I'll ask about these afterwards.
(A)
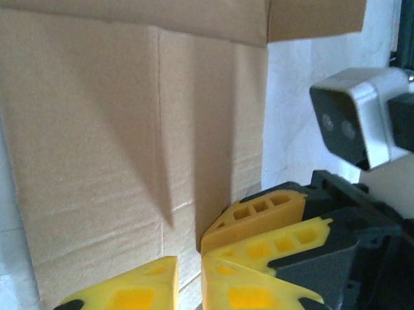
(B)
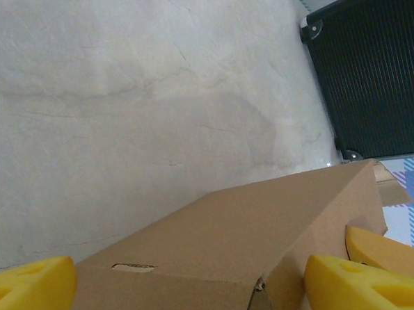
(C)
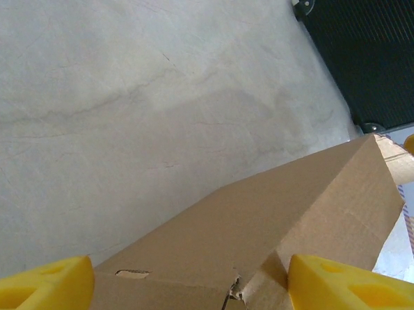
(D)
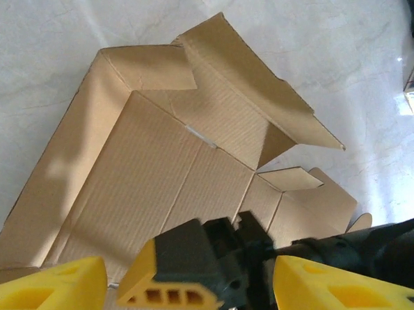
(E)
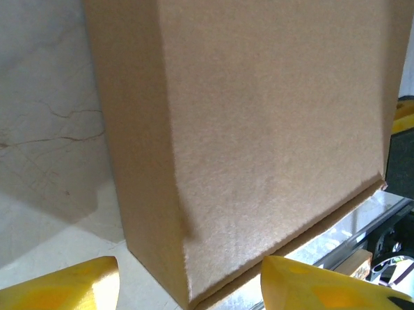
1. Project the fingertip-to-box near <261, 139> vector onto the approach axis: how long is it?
about 18 millimeters
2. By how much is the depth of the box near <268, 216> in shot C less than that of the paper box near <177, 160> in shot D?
110 millimeters
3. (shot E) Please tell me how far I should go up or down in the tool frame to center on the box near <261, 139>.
up by 41 millimeters
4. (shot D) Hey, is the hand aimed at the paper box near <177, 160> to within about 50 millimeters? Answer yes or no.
yes
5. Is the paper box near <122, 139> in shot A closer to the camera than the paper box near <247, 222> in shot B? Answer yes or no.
yes
